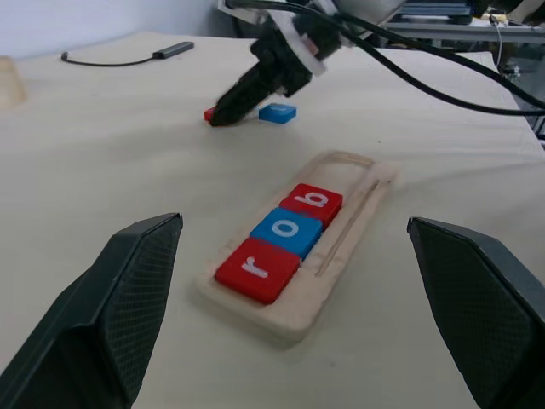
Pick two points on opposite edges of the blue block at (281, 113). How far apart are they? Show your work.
Actual size ≈ 4.1 cm
Edge pixels: (258, 111), (295, 115)
Size in pixels = sqrt((295 - 258)^2 + (115 - 111)^2) = 37 px
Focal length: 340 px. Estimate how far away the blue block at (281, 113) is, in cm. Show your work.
Distance from the camera = focal length * actual size / size in pixels = 340 * 4.1 / 37 = 37.7 cm
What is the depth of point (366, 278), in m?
0.180
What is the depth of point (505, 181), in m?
0.265
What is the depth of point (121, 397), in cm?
6.5
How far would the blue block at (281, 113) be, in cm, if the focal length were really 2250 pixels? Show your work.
Distance from the camera = focal length * actual size / size in pixels = 2250 * 4.1 / 37 = 249.3 cm
